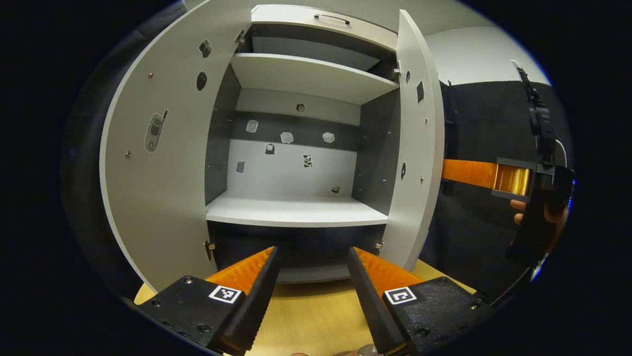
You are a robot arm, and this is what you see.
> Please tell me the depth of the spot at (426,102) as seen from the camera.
around 29 cm
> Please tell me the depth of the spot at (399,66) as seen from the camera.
around 37 cm
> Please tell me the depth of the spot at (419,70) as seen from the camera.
around 29 cm
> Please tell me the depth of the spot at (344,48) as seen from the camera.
around 45 cm
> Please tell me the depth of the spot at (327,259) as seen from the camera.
around 48 cm
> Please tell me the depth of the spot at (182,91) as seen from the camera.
around 15 cm
